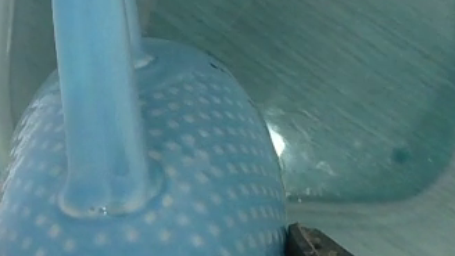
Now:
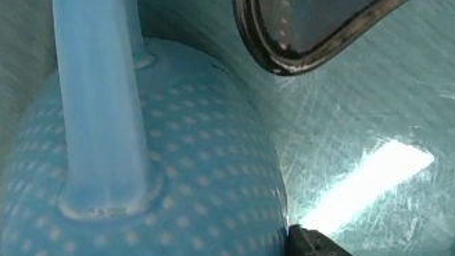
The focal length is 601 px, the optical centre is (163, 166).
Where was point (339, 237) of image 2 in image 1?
[307, 152]
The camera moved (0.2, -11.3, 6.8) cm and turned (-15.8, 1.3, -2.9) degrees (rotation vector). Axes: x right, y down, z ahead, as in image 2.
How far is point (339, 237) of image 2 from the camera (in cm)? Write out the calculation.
Match in image 1: (307, 152)
Lens distortion: small
Corrected for the turn = (307, 152) rotated by (15.8, -1.3, 2.9) degrees = (303, -11)
Parallax in y = -11 - 237 = -248 px
Pixels from centre = -11 - 166 = -177 px
Depth = (focal length × move down - pixels from centre × move ahead) / parallax = (601 × (-11.3) - (-177) × 6.8) / (-248) = (-6791.3 - (-1203.6)) / (-248) = -5587.7 / (-248) = 22.5 cm
